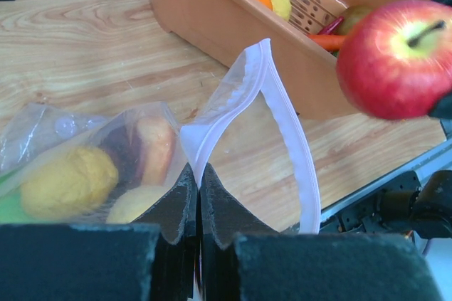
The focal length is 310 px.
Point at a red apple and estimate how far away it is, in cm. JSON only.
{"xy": [408, 57], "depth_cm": 17.8}
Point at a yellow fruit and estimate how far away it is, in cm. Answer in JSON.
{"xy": [281, 2], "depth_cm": 42.2}
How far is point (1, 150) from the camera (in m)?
0.340
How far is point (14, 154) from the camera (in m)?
0.342
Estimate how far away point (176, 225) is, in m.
0.077
